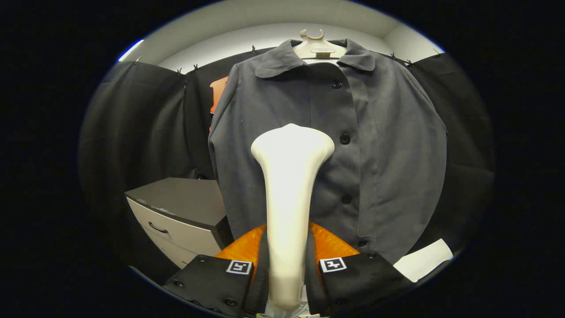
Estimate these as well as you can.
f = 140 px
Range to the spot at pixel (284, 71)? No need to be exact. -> It's 19 cm away.
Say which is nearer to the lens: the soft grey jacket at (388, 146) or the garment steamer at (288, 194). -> The closer one is the garment steamer.
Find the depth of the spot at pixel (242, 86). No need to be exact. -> About 22 cm.
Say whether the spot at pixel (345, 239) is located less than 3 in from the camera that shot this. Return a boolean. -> false
